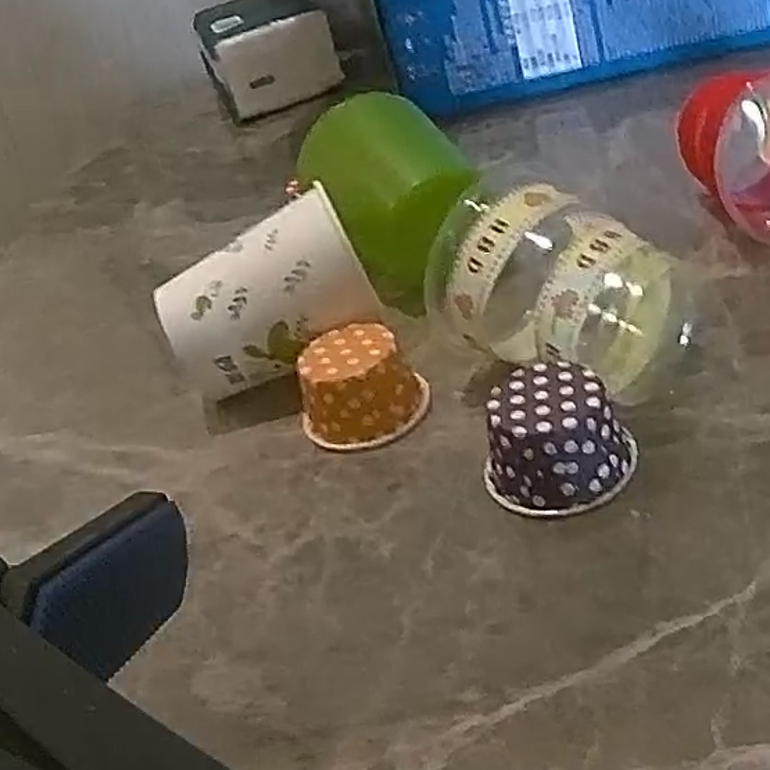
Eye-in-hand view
Q1. In this frame rotated by 180 degrees, is the green cup located at (383, 172) to the right or left of the white leaf-print paper cup located at (262, 292)?
A1. Left

Q2. If this photo were flipped top to bottom, which half would the white leaf-print paper cup located at (262, 292) appear in, right or left?
A2. Left

Q3. If the robot must leave behind whichever item appears nearer the bottom of the photo, which of the white leaf-print paper cup located at (262, 292) or the green cup located at (383, 172) does it take?
A3. The green cup

Q4. If the image were displayed upside down on a monitor, which of the white leaf-print paper cup located at (262, 292) or the green cup located at (383, 172) would a viewer see further down the screen?
A4. The green cup

